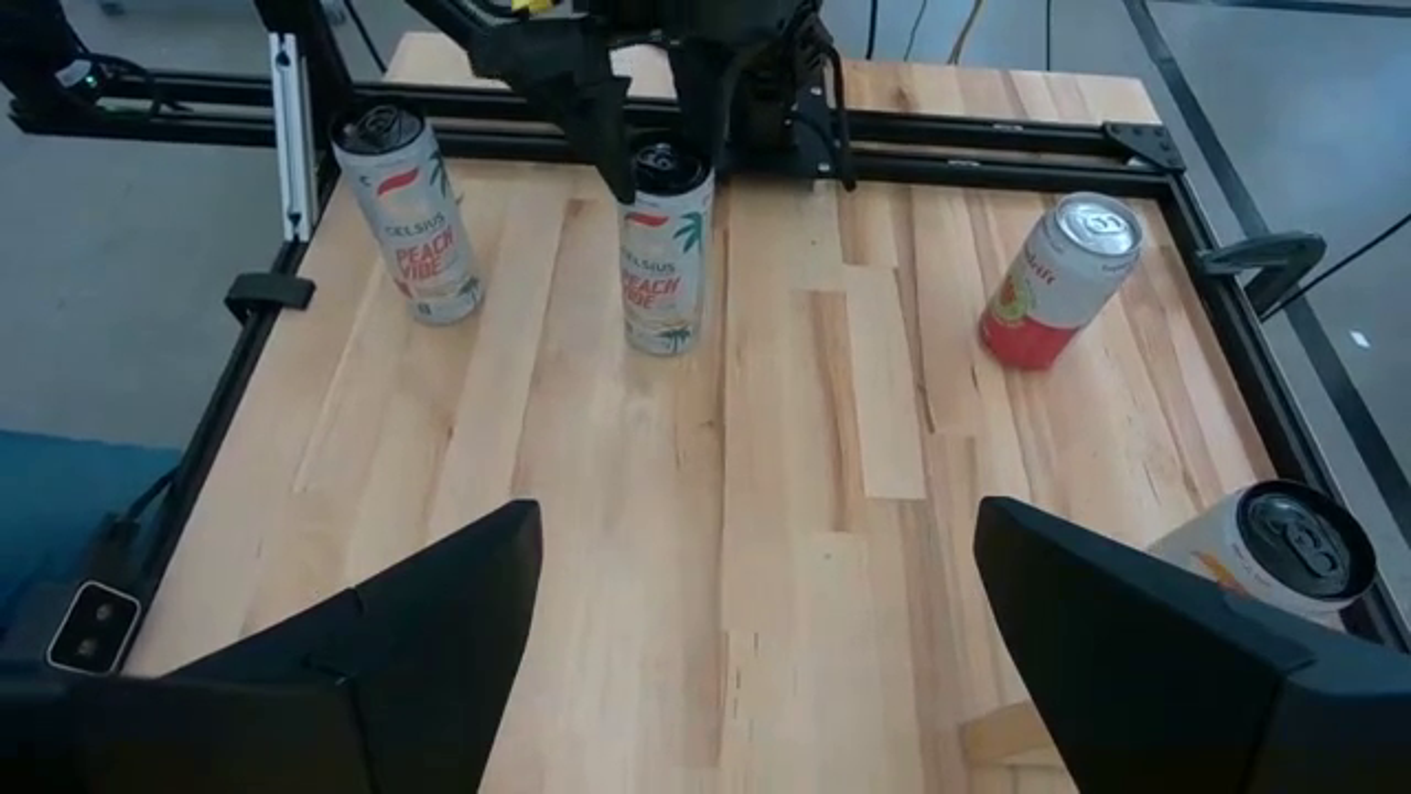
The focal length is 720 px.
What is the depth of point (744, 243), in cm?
58.3
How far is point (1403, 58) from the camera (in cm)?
228.8
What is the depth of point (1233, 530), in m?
0.304
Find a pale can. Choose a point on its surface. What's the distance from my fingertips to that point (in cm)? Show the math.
Where the fingertips would meet: pixel (768, 522), depth ≈ 10.9 cm
Pale can: pixel (664, 221), depth ≈ 41.4 cm
Ahead = object depth - fingertip depth = 41.4 - 10.9 = 30.5 cm
Right of the fingertips ≈ -3.1 cm
Down from the fingertips ≈ -12.3 cm
Distance = √(ahead² + right² + down²) = √(30.5² + (-3.1)² + (-12.3)²) = 33.0 cm
